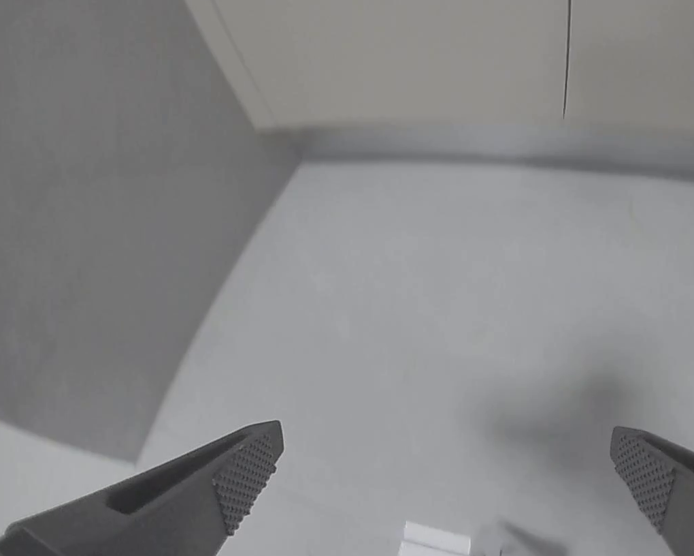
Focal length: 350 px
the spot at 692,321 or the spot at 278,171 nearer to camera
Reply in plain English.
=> Of the spot at 692,321 and the spot at 278,171, nearest the camera position is the spot at 692,321.
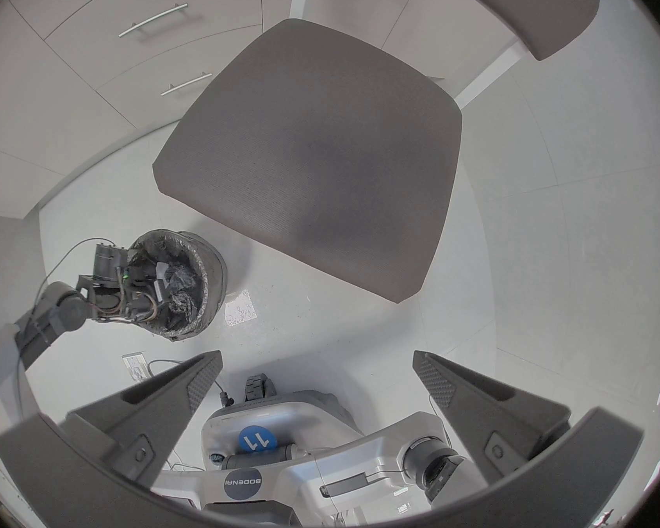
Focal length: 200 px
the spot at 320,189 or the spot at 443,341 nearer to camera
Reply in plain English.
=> Of the spot at 320,189 and the spot at 443,341, nearest the camera position is the spot at 320,189.
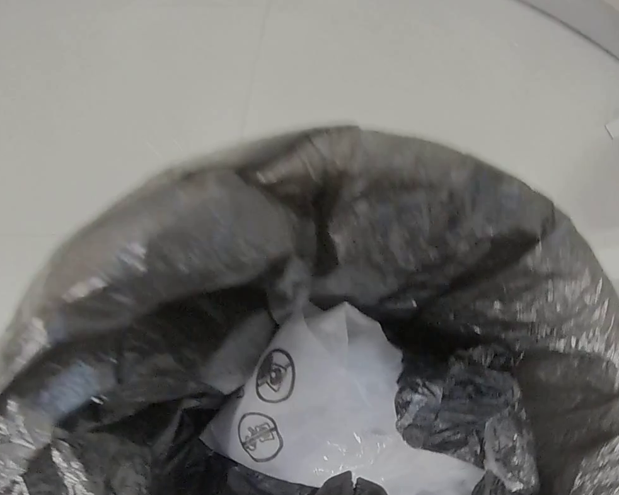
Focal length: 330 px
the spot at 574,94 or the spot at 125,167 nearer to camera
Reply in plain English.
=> Of the spot at 574,94 and the spot at 125,167, nearest the camera position is the spot at 125,167.
